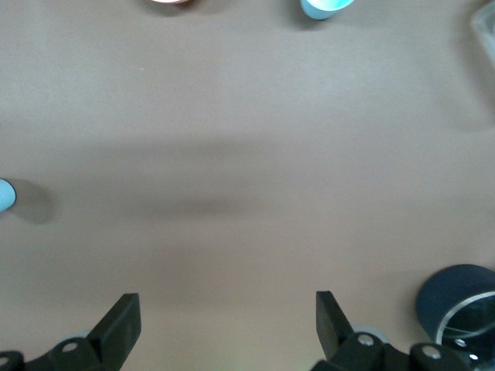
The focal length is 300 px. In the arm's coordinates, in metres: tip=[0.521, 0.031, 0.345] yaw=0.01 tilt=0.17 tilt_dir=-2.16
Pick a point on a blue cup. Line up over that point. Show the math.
Blue cup: at (326, 11)
Spot straight below the gripper: (260, 169)
Offset right in the picture ≈ 0.089 m
Offset up in the picture ≈ 0.223 m
Picture right, in the arm's axes = (cos(yaw), sin(yaw)) = (cos(0.01), sin(0.01)) = (1.000, 0.010)
Picture up, in the arm's axes = (-sin(yaw), cos(yaw)) = (-0.010, 1.000)
Move = offset right × picture right + offset up × picture up = 0.089 × (1.000, 0.010) + 0.223 × (-0.010, 1.000) = (0.087, 0.224) m
Target = tip + move = (0.521, 0.031) + (0.087, 0.224) = (0.608, 0.255) m
Length of the move = √(0.087² + 0.224²) = 0.240 m
Lined up already (within 0.02 m)? 0.240 ≥ 0.02, so no
